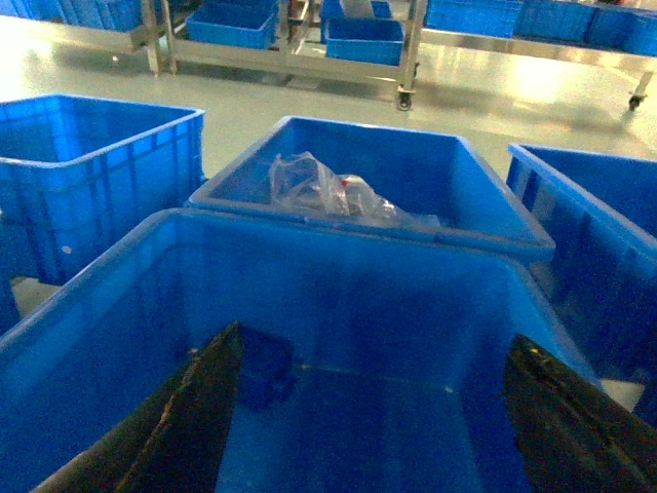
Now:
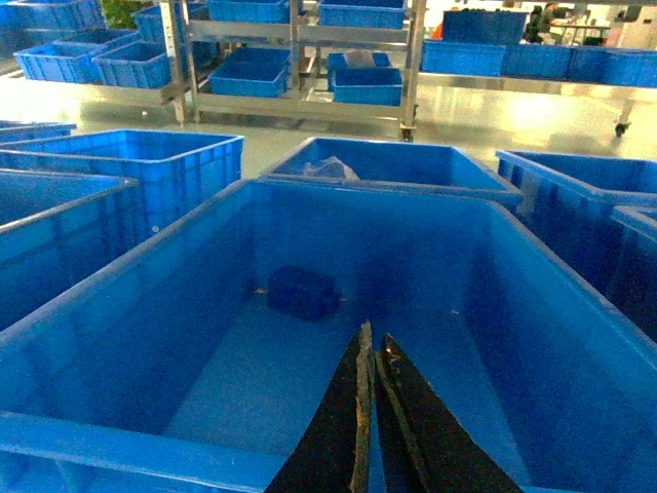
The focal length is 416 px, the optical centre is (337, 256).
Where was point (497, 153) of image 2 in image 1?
[510, 147]
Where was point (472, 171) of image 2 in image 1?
[479, 178]
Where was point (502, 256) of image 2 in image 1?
hidden
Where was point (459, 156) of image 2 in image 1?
[464, 153]
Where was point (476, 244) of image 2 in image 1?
[486, 318]
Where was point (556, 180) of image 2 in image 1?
[590, 209]
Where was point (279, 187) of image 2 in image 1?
[214, 225]
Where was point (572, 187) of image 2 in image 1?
[613, 227]
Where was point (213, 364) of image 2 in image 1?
out of view
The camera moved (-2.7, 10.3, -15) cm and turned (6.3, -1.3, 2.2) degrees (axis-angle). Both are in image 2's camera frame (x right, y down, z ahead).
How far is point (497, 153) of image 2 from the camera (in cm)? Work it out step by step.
In image 1: (510, 147)
Lens distortion: small
Without the rotation = (510, 147) rotated by (-6.3, 1.3, -2.2) degrees = (514, 187)
Disparity in y = 187 − 153 = 34 px
Pixels from centre = 187 − 256 = -69 px
Depth = (focal length × move down − pixels from centre × move ahead) / disparity = (416 × 10.3 − (-69) × (-15)) / 34 = (4284.8 − 1035) / 34 = 3249.8 / 34 = 95.6 cm
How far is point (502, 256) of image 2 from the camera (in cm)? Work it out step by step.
In image 1: hidden, so can't triangulate
Depth by eye ≈ 42.6 cm
